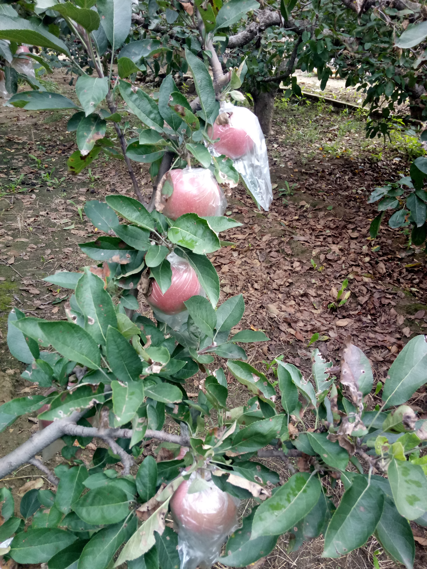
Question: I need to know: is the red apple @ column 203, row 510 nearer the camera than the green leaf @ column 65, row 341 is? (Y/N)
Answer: N

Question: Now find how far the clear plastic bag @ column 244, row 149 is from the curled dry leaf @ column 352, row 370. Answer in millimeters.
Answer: 372

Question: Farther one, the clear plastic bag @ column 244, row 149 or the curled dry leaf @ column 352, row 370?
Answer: clear plastic bag

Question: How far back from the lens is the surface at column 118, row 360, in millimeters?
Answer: 504

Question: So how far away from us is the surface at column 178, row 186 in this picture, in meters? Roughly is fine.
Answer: 0.66

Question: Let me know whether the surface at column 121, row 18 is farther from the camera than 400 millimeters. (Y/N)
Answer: Y

